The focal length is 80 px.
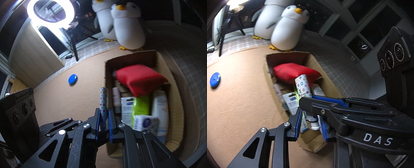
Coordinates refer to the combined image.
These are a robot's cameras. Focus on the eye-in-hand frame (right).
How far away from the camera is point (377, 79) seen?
784 millimetres

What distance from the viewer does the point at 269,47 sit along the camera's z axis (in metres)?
0.28

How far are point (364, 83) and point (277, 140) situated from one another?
0.83 metres

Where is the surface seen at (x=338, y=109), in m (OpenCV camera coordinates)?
(0.024, 0.019, 0.065)

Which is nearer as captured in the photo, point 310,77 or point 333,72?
point 310,77

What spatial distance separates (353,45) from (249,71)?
1501 mm

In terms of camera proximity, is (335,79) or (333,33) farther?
(333,33)

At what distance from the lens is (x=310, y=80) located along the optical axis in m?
0.21

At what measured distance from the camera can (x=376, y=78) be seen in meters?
0.83

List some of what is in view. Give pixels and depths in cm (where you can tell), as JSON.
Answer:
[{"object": "peach mat", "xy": [239, 103]}, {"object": "cardboard box", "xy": [334, 90], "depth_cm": 24.9}, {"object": "red cushion", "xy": [293, 73], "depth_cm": 18.4}, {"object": "flat white pouch", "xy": [291, 103], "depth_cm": 20.0}, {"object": "blue round lid", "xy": [215, 80]}]

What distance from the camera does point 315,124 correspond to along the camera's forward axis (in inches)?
4.57

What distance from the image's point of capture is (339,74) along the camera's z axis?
45.7cm

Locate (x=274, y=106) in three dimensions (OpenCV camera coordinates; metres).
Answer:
(-0.094, 0.048, 0.189)

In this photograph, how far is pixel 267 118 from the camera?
163 millimetres

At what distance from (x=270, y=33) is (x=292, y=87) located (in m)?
0.28

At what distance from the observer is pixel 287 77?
190 mm

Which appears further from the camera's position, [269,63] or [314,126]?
[269,63]

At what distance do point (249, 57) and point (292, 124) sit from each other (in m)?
0.29
